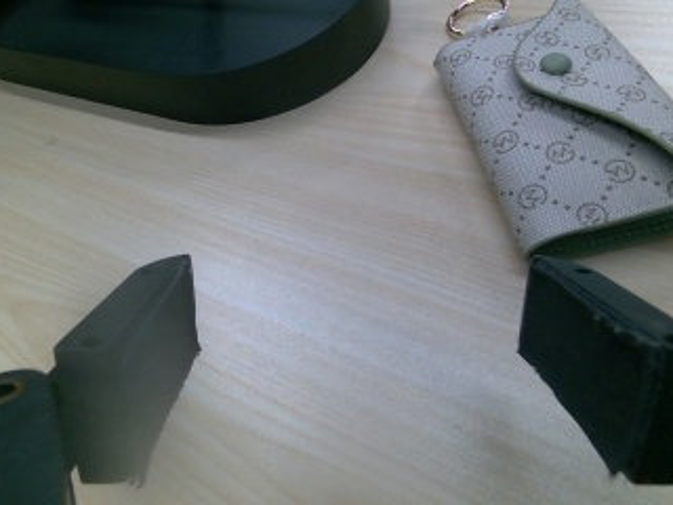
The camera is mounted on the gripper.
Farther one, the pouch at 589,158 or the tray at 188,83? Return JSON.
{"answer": "tray"}
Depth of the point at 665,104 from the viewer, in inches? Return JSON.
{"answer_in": 6.0}
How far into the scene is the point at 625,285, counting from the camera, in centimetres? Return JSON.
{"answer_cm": 14.8}
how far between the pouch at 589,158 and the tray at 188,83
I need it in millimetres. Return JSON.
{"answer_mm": 162}
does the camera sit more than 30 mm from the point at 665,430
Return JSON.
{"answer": true}
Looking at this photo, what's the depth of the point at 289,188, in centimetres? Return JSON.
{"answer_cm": 19.1}
